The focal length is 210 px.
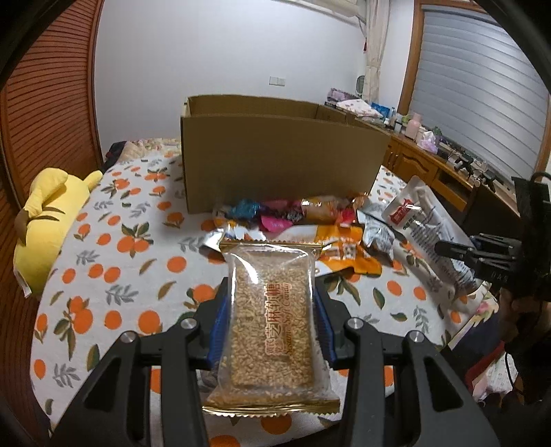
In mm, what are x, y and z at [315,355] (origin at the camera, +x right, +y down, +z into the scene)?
(19, 59, 84)

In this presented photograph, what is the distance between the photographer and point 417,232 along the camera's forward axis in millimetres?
223

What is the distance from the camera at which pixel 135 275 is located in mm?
172

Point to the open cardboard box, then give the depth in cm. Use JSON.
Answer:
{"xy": [282, 162], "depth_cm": 24.9}

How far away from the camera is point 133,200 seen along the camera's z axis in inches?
10.27

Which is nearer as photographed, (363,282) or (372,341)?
(372,341)

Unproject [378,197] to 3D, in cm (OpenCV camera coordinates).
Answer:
(20.1, -5.8, 36.6)

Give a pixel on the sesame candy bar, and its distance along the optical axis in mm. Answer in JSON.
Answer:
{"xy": [272, 316], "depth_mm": 95}

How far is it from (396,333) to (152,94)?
2259mm

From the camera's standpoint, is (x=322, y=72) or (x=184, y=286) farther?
(x=322, y=72)

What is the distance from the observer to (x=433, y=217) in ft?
0.677

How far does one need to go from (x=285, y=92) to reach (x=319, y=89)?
40.7cm

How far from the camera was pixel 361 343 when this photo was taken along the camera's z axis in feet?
0.211

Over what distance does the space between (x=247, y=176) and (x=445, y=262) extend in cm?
27.1

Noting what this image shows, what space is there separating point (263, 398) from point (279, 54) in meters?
2.368

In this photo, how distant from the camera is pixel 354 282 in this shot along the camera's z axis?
0.677 feet

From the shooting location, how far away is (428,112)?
1311 mm

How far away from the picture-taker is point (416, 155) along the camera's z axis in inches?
46.53
